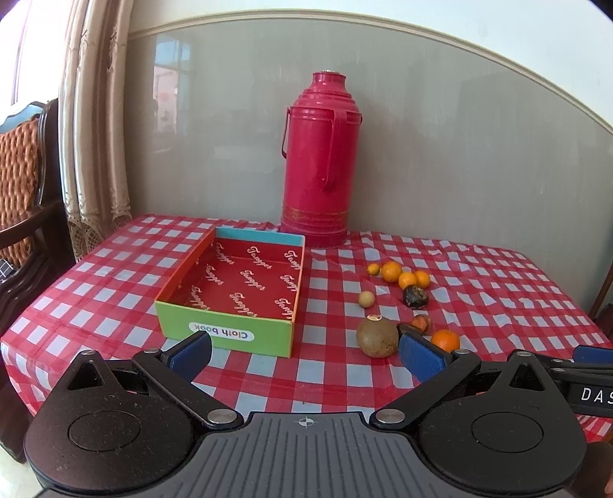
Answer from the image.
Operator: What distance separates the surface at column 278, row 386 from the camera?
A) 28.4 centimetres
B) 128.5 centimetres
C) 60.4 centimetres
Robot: A
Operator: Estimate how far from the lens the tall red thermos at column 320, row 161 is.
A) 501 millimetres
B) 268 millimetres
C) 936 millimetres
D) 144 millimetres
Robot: A
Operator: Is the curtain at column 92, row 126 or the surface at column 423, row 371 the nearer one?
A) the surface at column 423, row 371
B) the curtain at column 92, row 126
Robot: A
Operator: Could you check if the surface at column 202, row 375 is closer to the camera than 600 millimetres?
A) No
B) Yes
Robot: B
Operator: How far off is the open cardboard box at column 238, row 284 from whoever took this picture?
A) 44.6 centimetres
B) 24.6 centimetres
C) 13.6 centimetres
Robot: A
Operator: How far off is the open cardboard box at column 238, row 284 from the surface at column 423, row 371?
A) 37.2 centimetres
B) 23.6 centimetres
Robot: A
